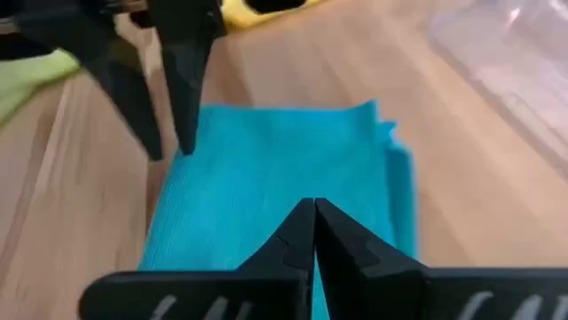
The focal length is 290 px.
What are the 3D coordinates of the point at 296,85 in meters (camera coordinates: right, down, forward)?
(0.008, -0.061, 0.237)

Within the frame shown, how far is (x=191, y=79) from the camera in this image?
0.502 ft

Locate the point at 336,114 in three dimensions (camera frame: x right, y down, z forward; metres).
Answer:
(0.037, -0.034, 0.213)

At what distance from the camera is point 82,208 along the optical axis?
0.658ft

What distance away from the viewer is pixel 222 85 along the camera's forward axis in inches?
9.79

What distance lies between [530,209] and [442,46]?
5.71 inches

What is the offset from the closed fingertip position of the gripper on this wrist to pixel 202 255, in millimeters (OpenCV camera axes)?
(-60, 37, 60)

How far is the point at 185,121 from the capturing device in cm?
15.6

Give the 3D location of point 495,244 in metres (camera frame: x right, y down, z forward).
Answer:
(0.111, 0.045, 0.152)

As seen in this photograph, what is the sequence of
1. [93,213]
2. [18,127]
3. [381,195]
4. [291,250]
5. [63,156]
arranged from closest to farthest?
[291,250], [381,195], [93,213], [63,156], [18,127]

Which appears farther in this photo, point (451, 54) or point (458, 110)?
point (451, 54)

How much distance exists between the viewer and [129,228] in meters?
0.187

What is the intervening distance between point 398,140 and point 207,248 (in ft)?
0.465

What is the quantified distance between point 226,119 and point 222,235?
9.1 cm

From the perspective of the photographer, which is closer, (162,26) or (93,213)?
(162,26)

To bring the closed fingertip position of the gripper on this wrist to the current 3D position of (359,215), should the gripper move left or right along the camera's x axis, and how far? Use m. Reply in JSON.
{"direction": "right", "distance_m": 0.032}

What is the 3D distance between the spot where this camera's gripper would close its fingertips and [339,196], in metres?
0.073

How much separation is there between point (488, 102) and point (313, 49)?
143 mm

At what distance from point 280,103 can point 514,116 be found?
0.537 ft

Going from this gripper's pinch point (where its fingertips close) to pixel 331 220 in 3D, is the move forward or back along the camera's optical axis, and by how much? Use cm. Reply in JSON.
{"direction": "back", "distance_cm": 2.5}

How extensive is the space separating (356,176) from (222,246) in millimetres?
93

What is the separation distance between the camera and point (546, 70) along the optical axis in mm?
209

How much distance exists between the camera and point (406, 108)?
209 mm

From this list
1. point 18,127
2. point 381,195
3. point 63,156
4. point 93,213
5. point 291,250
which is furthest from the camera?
point 18,127

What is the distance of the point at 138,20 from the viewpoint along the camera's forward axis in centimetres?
17.9

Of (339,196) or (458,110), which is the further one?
(458,110)

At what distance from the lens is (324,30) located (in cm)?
27.1
